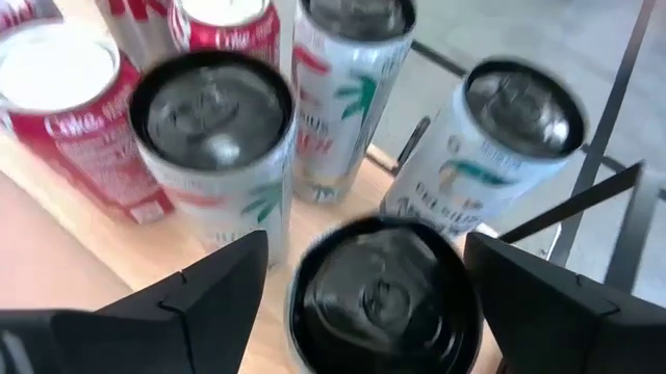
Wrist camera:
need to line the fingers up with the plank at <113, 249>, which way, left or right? Left.
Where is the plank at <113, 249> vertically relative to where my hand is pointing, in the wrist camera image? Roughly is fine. Down by 7cm.
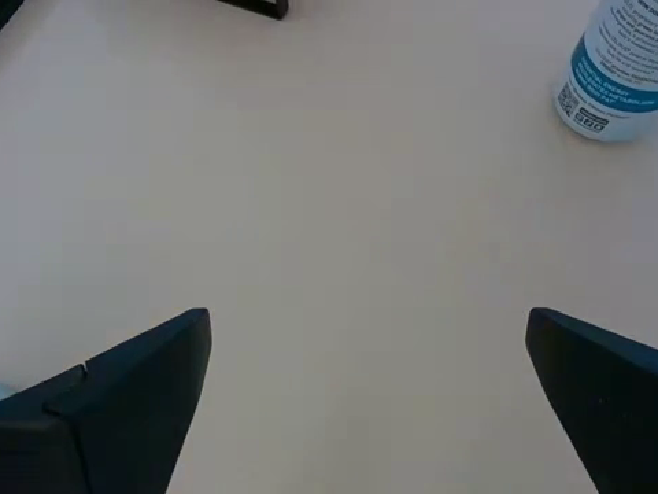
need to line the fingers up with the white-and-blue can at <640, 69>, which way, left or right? Right.
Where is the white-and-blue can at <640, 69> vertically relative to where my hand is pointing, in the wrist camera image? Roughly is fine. Up by 6cm.
